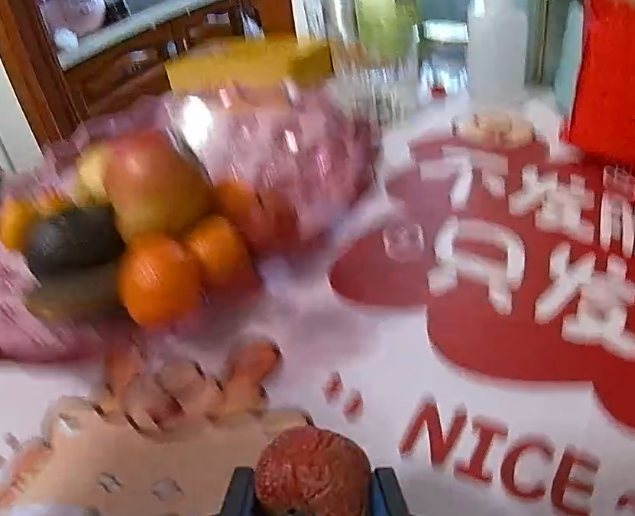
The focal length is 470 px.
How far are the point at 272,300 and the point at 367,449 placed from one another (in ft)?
0.35

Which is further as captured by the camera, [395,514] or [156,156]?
[156,156]

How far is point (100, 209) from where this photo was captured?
26.9 centimetres

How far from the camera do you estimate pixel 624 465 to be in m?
0.16

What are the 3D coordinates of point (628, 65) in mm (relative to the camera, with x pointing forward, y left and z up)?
(295, -245, 172)

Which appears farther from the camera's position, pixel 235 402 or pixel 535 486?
pixel 235 402

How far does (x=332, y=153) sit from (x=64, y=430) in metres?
0.23

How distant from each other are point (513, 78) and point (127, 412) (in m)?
0.45

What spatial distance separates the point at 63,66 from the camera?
1.08 metres

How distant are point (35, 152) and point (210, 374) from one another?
1.26 metres

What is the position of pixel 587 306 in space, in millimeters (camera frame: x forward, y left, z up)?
(239, -156, -21)

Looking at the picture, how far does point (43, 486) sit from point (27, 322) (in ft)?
0.30

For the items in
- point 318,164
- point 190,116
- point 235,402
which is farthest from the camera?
point 190,116

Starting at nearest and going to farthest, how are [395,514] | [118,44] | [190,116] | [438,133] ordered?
[395,514] → [190,116] → [438,133] → [118,44]

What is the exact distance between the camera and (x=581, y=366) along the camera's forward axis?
209 millimetres

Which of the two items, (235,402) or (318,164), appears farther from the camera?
(318,164)

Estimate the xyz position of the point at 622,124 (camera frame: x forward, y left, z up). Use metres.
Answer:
(0.326, -0.254, 0.128)

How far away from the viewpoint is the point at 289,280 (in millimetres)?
279

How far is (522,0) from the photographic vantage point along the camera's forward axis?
0.48m

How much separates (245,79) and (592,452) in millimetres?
487

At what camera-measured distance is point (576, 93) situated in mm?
348

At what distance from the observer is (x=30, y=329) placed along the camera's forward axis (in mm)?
220

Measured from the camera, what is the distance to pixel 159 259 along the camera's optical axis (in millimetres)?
218
